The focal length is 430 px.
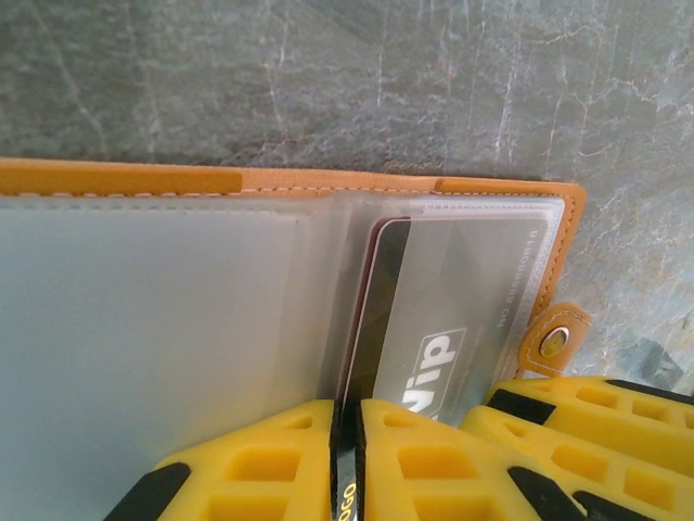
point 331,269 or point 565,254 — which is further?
point 565,254

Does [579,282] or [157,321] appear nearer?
[157,321]

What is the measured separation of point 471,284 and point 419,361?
0.070ft

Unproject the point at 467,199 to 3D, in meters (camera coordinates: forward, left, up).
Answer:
(0.093, -0.028, 0.014)

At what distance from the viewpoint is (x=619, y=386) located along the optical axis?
0.404 ft

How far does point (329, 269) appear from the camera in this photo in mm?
78

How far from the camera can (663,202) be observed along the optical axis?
6.64 inches

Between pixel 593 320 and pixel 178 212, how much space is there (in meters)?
0.171

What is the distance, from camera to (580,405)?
4.44 inches

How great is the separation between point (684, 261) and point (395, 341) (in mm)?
201

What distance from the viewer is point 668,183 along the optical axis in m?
0.165

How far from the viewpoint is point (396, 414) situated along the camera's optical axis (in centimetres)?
8.2

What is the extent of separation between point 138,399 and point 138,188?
0.033 metres

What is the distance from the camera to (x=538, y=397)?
117mm

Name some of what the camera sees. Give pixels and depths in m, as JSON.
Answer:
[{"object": "thin grey plastic VIP card", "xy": [455, 282], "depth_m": 0.094}]

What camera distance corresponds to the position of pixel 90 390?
0.062 meters

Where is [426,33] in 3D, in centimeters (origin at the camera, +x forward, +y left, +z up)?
(7.8, -1.6, 4.2)

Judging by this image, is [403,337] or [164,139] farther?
[403,337]
